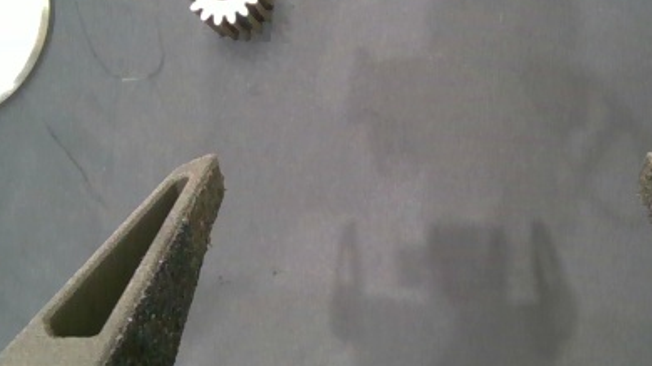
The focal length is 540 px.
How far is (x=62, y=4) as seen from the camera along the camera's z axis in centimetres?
35.0

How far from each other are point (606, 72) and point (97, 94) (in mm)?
294

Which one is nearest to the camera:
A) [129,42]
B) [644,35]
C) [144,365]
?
[144,365]

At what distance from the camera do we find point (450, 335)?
0.29 meters

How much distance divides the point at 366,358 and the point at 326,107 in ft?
0.47

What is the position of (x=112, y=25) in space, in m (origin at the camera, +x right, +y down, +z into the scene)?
(-0.127, -0.094, 0.342)

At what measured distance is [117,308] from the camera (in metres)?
0.09

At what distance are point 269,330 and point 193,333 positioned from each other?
1.80 inches

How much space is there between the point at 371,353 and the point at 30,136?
0.24m

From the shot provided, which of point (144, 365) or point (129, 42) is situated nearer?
point (144, 365)

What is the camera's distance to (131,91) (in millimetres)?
337

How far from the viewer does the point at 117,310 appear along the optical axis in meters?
0.09

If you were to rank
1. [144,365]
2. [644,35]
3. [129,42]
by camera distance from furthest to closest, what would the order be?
[129,42], [644,35], [144,365]

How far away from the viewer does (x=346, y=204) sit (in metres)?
0.31

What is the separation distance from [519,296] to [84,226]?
0.26 metres

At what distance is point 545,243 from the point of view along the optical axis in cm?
28.4

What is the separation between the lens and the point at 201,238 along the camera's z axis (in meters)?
0.12

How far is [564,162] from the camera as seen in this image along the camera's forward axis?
0.933 feet

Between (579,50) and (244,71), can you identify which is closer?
(579,50)

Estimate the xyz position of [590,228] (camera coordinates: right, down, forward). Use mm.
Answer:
(143, 24, 280)

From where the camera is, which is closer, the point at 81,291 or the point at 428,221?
the point at 81,291

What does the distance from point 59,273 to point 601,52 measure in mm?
338

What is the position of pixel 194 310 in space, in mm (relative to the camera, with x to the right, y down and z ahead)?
(-75, 74, 321)
